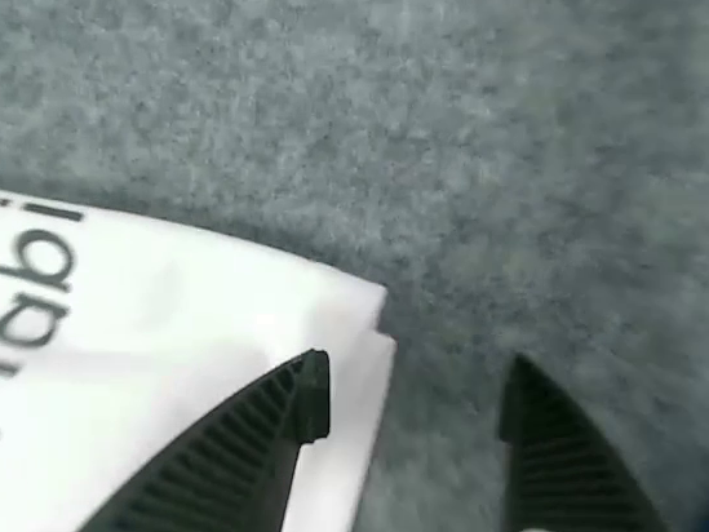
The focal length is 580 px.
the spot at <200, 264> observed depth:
134 millimetres
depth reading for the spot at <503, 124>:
142 millimetres
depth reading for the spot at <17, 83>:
134 millimetres
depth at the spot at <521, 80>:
142 millimetres
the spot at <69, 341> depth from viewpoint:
132 millimetres
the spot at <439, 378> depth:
142 millimetres
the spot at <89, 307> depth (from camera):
132 millimetres
